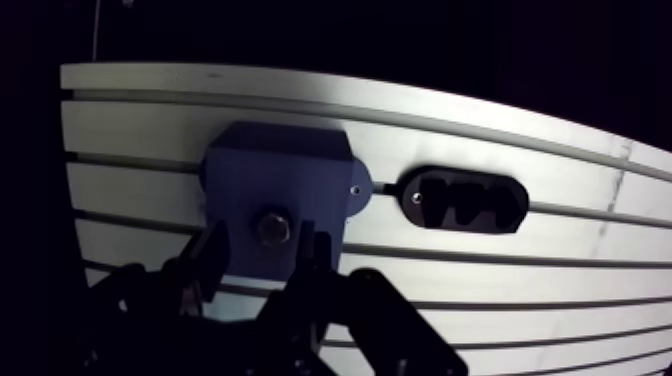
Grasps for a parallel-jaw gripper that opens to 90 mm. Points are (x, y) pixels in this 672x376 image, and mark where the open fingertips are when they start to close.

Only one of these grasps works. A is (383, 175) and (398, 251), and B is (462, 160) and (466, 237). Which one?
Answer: B

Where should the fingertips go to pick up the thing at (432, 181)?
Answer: [[465, 150], [469, 245]]

